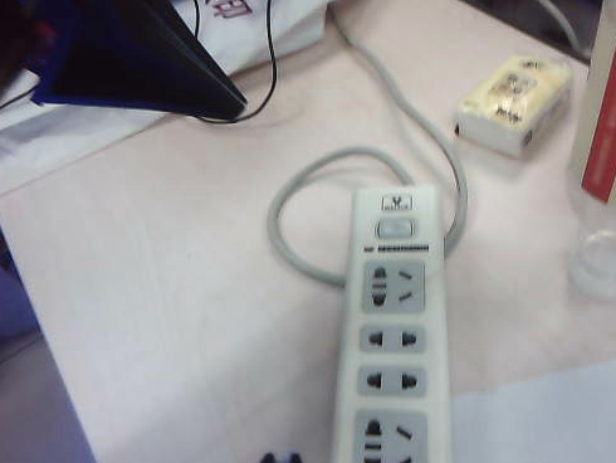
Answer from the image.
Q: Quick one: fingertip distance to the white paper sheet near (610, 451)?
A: approx 24.9 centimeters
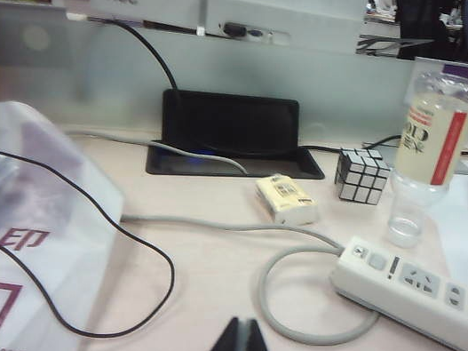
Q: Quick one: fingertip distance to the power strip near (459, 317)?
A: approx 30.8 centimeters
